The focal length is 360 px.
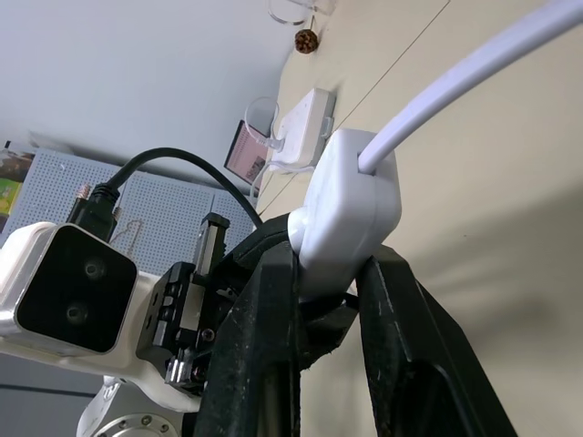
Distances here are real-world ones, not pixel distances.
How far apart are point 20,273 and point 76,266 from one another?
19 mm

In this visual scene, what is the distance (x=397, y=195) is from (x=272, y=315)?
0.110 feet

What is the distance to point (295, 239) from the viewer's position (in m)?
0.083

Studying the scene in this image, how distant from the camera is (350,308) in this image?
0.097 meters

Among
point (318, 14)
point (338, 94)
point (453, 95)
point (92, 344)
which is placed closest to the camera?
point (453, 95)

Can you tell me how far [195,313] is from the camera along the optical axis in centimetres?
14.9

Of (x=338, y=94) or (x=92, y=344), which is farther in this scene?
(x=338, y=94)

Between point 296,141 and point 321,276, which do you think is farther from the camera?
point 296,141

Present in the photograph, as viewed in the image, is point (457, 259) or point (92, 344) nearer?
point (92, 344)

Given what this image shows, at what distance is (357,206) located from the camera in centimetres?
6.8

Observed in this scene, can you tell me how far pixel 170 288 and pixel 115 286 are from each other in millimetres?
23

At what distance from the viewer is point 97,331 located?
0.140 m

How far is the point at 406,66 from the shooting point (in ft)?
0.966

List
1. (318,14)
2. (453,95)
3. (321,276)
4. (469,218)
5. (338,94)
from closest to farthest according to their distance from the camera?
(453,95), (321,276), (469,218), (338,94), (318,14)

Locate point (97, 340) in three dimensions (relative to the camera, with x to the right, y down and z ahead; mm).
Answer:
(-74, 48, 139)

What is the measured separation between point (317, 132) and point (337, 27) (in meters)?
0.187

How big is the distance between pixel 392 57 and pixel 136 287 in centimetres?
28.6

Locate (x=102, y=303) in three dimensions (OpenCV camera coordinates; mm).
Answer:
(-75, 35, 145)

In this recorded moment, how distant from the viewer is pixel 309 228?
79 millimetres

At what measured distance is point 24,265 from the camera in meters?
0.123

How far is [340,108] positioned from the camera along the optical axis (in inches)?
16.36

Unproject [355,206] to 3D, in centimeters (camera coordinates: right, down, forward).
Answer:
(1.3, -0.2, 6.8)

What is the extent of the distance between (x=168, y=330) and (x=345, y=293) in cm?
8.1
